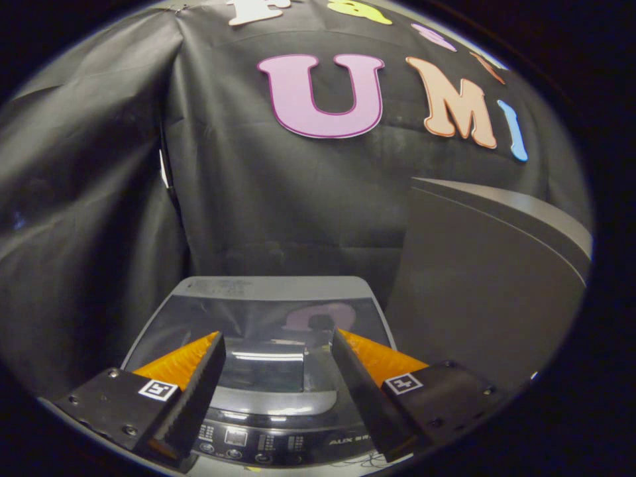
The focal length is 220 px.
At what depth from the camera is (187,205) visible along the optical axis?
14.55 inches

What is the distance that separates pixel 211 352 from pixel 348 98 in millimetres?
450

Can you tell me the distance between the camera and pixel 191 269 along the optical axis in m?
0.423

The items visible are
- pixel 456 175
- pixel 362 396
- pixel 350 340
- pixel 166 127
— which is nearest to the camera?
pixel 362 396

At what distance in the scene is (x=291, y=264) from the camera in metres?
0.433

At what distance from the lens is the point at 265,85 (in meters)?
0.299

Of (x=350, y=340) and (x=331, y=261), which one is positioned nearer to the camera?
(x=350, y=340)

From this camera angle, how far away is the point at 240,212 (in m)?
0.390

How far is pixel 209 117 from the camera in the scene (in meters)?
0.313

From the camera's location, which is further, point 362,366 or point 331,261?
point 331,261

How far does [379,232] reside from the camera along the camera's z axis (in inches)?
16.74

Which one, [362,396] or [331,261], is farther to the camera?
[331,261]

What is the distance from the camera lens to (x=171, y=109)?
0.285m

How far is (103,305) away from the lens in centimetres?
21.6

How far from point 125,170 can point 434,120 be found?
616 millimetres

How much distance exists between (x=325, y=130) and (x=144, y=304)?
526mm

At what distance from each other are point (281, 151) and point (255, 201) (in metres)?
0.117

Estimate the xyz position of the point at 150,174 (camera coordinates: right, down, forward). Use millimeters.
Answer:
(-326, -155, 323)

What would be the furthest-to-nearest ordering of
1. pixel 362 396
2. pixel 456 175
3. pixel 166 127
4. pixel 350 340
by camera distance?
pixel 456 175 > pixel 166 127 > pixel 350 340 > pixel 362 396

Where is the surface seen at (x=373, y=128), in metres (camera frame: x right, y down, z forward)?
(0.112, -0.233, 0.347)

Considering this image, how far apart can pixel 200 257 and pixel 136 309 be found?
195mm

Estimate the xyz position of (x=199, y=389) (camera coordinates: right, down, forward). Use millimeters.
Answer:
(-51, 82, 66)

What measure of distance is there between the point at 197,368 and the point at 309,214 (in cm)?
35.3
